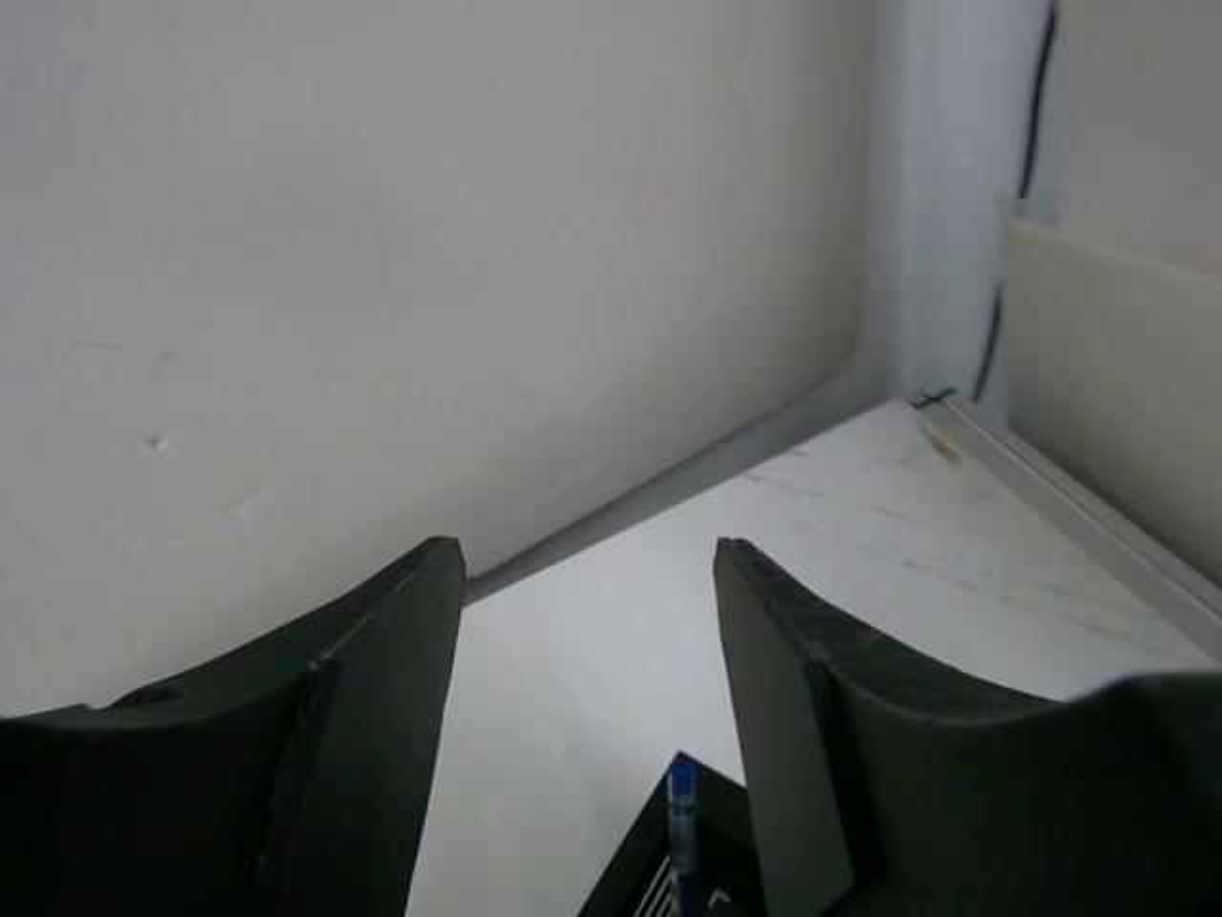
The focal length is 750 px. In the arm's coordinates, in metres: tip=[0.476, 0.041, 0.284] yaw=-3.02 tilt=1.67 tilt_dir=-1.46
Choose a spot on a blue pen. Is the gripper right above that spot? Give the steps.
Blue pen: at (680, 788)
Going straight down, the gripper lands at: (668, 795)
Gap right in the picture ≈ 0.004 m
Gap up in the picture ≈ 0.002 m
Picture right, in the arm's axes = (cos(yaw), sin(yaw)) = (cos(-3.02), sin(-3.02)) = (-0.993, -0.121)
Picture up, in the arm's axes = (-sin(yaw), cos(yaw)) = (0.121, -0.993)
Move = gap right × picture right + gap up × picture up = 0.004 × (-0.993, -0.121) + 0.002 × (0.121, -0.993) = (-0.004, -0.002) m
New position = tip + move = (0.476, 0.041) + (-0.004, -0.002) = (0.472, 0.039) m
Distance to move = √((-0.004)² + (-0.002)²) = 0.004 m
Lined up (within 0.02 m)? 0.004 < 0.02, so yes
